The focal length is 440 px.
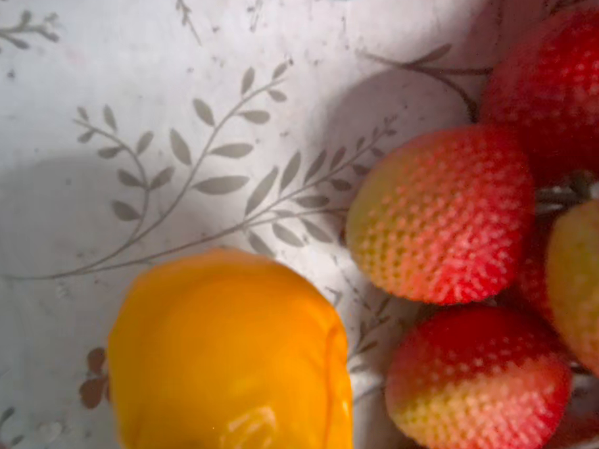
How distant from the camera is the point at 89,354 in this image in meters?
0.102

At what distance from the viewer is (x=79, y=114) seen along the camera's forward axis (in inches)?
3.86

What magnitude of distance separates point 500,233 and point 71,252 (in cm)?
9.3

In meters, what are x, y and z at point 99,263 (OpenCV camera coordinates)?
(-0.048, 0.009, 0.101)

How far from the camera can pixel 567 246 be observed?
83 millimetres

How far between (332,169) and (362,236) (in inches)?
0.96

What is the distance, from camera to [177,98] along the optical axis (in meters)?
0.105

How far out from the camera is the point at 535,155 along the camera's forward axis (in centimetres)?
10.7

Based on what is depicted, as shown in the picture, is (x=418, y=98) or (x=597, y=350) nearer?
(x=597, y=350)

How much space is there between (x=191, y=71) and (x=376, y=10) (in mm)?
48

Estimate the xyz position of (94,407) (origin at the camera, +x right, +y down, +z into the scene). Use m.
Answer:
(-0.052, 0.043, 0.103)

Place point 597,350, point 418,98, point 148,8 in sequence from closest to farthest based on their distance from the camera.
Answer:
point 597,350 < point 148,8 < point 418,98

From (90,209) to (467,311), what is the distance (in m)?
0.091

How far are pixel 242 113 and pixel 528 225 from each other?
0.217ft

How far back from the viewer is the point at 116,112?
101 millimetres

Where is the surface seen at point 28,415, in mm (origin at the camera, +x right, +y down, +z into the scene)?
(-67, 44, 98)

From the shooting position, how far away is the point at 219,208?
0.359 feet

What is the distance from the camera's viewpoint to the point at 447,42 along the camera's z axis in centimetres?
12.4

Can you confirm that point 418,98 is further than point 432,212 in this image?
Yes

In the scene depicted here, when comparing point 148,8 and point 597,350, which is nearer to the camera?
point 597,350

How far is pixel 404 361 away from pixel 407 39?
2.97 inches

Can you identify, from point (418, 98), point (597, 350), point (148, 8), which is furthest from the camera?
point (418, 98)

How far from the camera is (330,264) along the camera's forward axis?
0.120 meters
